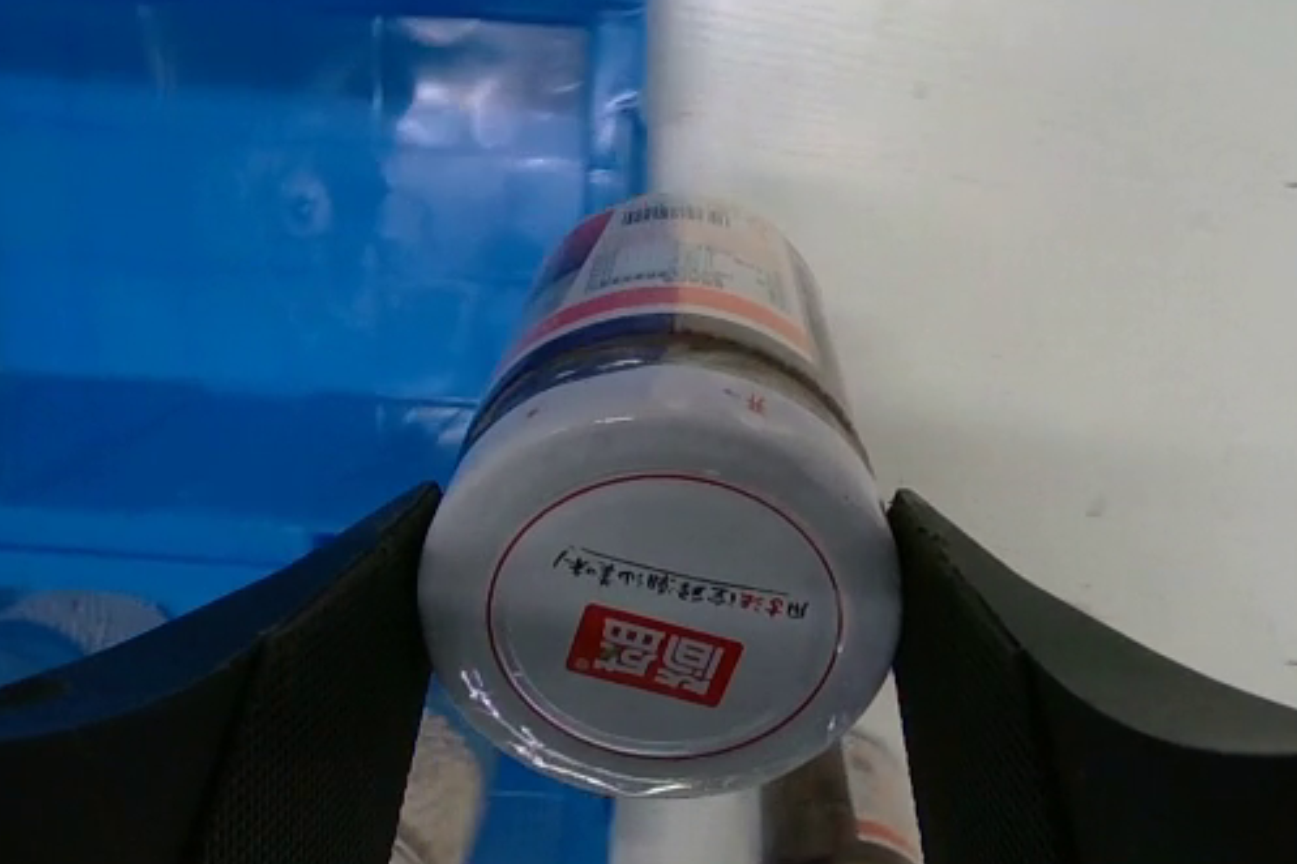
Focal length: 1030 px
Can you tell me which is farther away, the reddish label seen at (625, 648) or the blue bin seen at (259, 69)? the blue bin
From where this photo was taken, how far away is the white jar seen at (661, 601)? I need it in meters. 0.127 m
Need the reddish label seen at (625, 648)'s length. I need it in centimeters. 2.0 cm
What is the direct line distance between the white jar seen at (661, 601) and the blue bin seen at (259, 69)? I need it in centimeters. 27.2 cm
